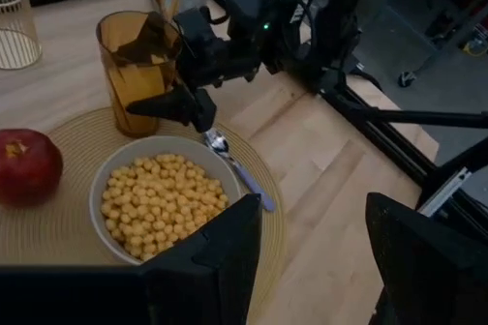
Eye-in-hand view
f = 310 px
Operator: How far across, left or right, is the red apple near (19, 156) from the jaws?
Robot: Left by 28.0 centimeters.
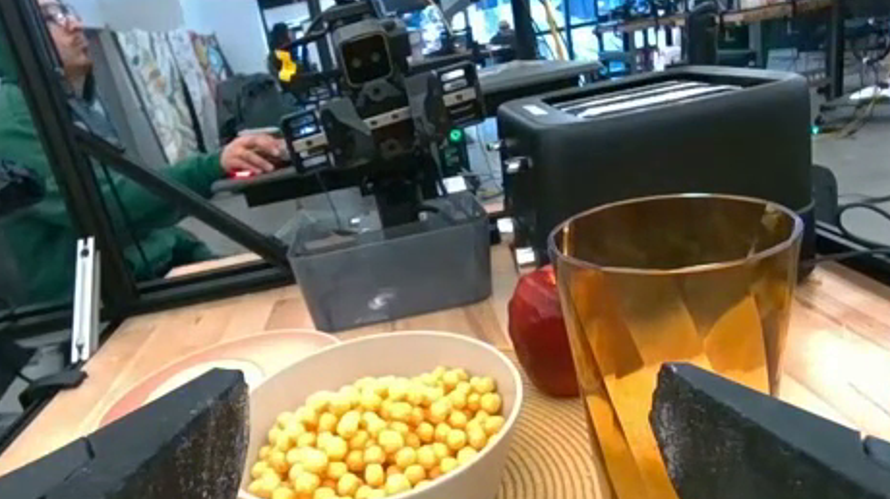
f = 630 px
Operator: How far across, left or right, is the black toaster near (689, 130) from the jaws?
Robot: Right by 21.1 centimeters.
